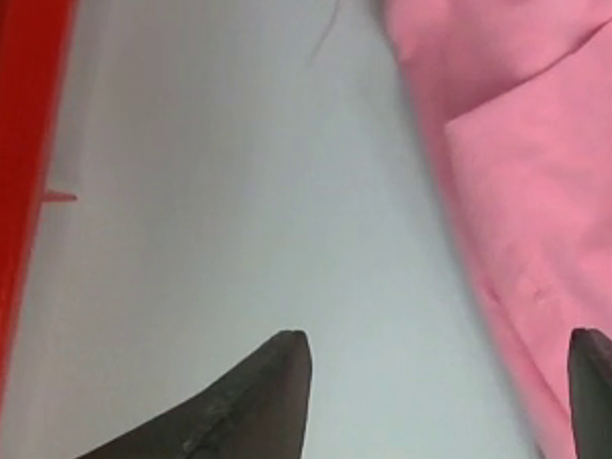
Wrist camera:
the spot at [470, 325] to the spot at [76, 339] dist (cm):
13.8
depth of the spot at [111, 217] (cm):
28.9
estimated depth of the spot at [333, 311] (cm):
28.8
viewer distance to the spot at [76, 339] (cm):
29.0
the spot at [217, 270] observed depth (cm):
28.9
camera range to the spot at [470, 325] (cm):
28.8
